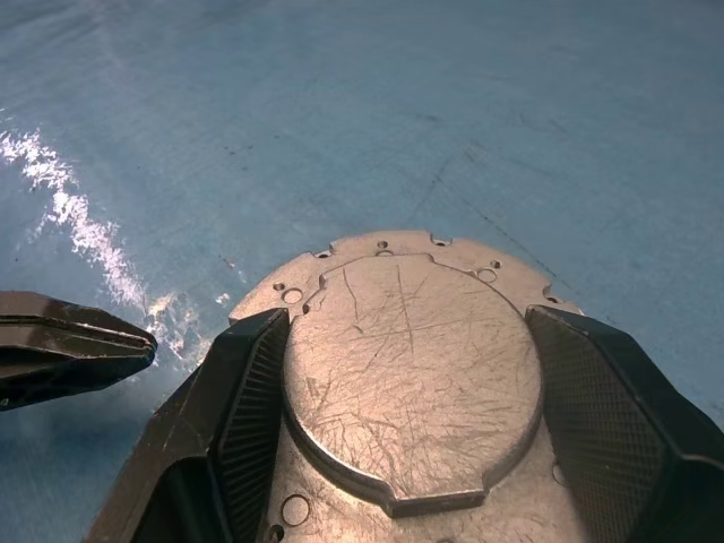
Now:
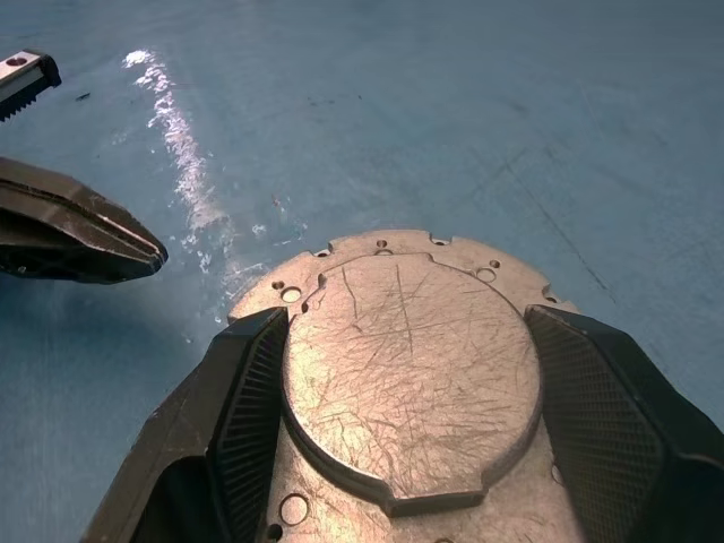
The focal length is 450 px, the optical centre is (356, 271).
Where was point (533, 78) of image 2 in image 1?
[433, 87]
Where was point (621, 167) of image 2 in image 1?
[535, 159]
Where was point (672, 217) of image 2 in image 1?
[590, 196]
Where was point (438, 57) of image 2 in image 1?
[339, 81]
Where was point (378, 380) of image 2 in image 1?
moved
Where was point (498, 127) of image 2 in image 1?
[417, 141]
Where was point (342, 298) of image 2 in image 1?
moved
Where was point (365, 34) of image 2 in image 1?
[262, 70]
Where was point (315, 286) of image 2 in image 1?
moved
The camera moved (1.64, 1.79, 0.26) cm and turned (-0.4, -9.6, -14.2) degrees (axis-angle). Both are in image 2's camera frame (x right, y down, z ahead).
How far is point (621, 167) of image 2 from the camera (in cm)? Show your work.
Same point in image 1: (535, 159)
Lens distortion: small
Without the rotation = (535, 159) rotated by (0.4, 9.6, 14.2) degrees = (655, 207)
Parallax in y = 207 - 167 = 40 px
Pixels from centre = 207 - 271 = -64 px
Depth = (focal length * move down - pixels from centre * move ahead) / parallax = (450 * 1.79 - (-64) * 0.26) / 40 = (805.5 - (-16.64)) / 40 = 822.14 / 40 = 20.6 cm
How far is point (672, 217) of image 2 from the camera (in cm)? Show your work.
Same point in image 1: (590, 196)
Lens distortion: small
Without the rotation = (590, 196) rotated by (0.4, 9.6, 14.2) degrees = (709, 261)
Parallax in y = 261 - 217 = 44 px
Pixels from centre = 261 - 271 = -10 px
Depth = (focal length * move down - pixels from centre * move ahead) / parallax = (450 * 1.79 - (-10) * 0.26) / 44 = (805.5 - (-2.6)) / 44 = 808.1 / 44 = 18.4 cm
